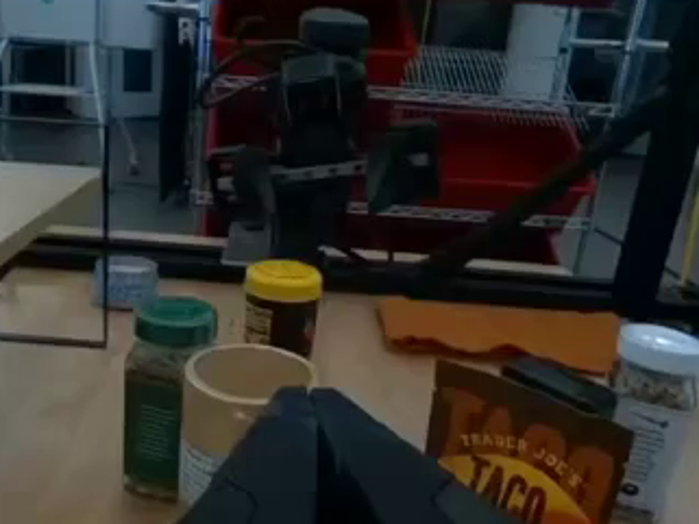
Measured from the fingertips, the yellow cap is 11.2 inches away.
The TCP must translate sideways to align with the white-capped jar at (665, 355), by 8.4 inches right.
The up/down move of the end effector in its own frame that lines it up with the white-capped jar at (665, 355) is 4.0 inches down.
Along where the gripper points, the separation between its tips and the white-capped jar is 9.9 inches.
